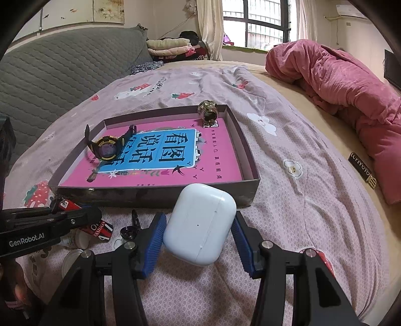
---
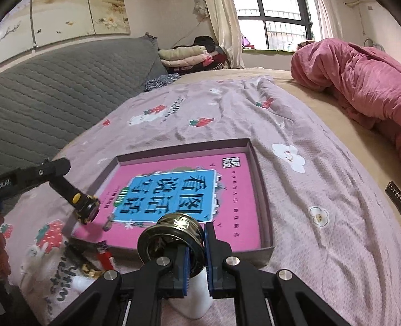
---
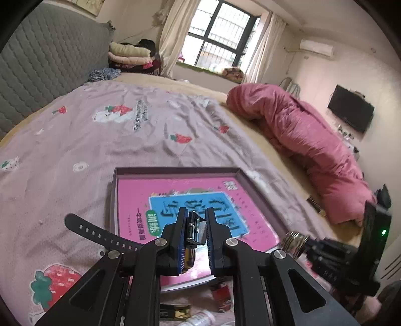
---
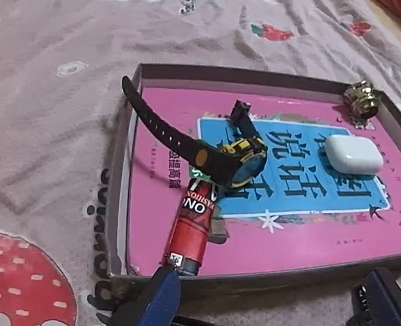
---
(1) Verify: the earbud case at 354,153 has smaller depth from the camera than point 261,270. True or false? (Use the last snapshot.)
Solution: false
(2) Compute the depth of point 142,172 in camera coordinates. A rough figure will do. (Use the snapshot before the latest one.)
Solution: Point 142,172 lies at roughly 30 cm from the camera.
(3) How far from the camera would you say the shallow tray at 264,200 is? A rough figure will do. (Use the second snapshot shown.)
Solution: The scene depth at the shallow tray at 264,200 is 20 cm.
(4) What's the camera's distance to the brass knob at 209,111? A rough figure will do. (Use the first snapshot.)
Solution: The camera is separated from the brass knob at 209,111 by 28 cm.
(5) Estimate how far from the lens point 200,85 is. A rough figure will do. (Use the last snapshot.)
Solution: Point 200,85 lies at roughly 33 cm from the camera.
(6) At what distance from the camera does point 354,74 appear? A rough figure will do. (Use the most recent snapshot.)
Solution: Measured from the camera, point 354,74 is 42 cm away.
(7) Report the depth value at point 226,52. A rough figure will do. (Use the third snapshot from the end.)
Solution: The image puts point 226,52 at a depth of 208 cm.
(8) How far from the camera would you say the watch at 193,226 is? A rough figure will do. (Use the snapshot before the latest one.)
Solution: The watch at 193,226 is at a depth of 11 cm.
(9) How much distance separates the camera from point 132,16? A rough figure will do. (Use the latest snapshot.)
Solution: The camera sees point 132,16 at a depth of 44 cm.
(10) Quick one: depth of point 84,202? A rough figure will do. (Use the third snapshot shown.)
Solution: From where the picture was taken, point 84,202 is about 21 cm away.
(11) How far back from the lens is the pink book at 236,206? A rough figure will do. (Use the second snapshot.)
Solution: The pink book at 236,206 is at a depth of 22 cm.
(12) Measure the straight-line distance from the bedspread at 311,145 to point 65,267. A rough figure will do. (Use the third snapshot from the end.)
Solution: The distance separating the bedspread at 311,145 and point 65,267 is roughly 51 cm.
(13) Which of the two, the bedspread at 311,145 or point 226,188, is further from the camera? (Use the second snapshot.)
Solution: Checking the bedspread at 311,145 against point 226,188, the farther from the camera turns out to be the bedspread at 311,145.
